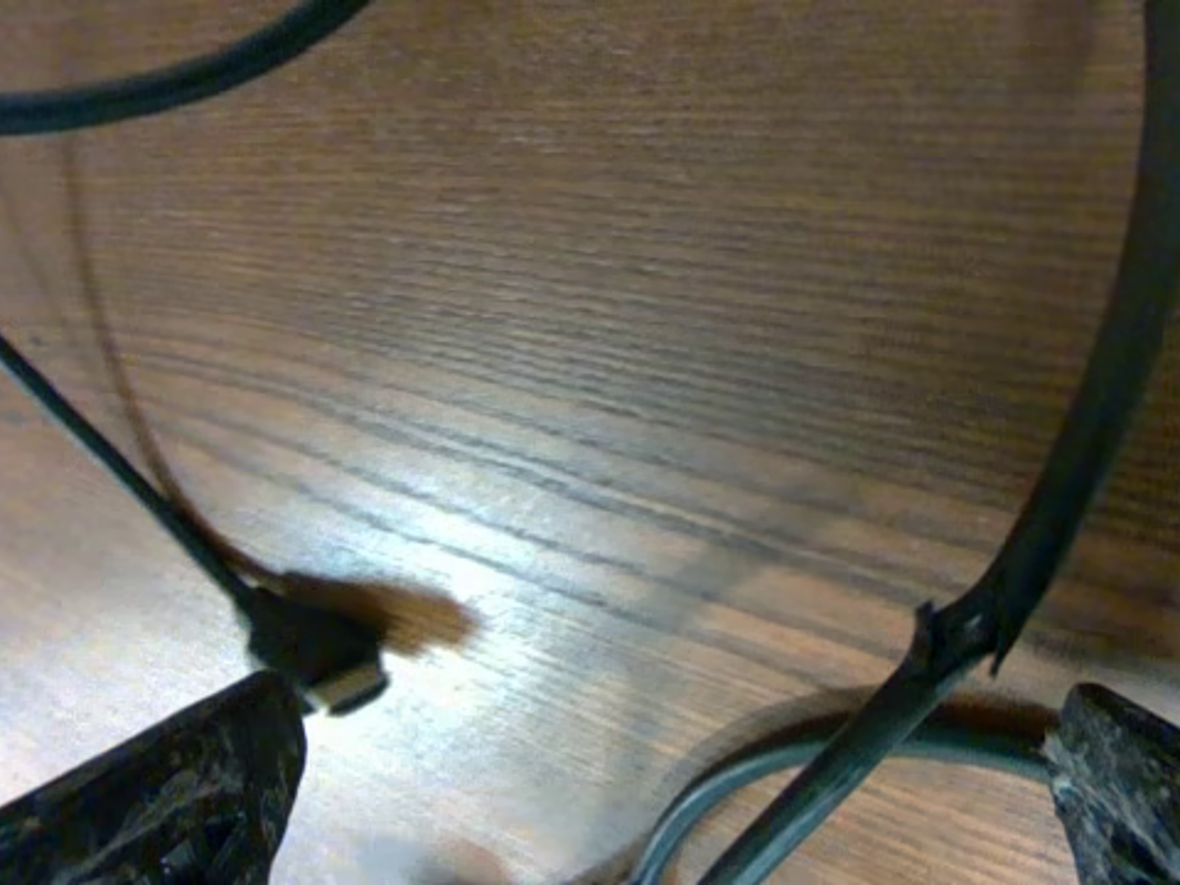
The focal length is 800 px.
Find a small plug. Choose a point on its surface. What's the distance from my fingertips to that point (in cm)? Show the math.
Where the fingertips would meet: at (682, 731), depth ~ 9.5 cm
Small plug: at (310, 642), depth ~ 17.9 cm
Ahead = object depth - fingertip depth = 17.9 - 9.5 = 8.4 cm
Right of the fingertips ~ -8.4 cm
Down from the fingertips ~ 1.1 cm
Distance = sqrt(ahead**2 + right**2 + down**2) = sqrt(8.4**2 + (-8.4)**2 + 1.1**2) = 11.9 cm
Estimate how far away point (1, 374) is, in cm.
24.0
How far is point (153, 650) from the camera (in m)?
0.235
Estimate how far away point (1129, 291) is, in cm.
9.2
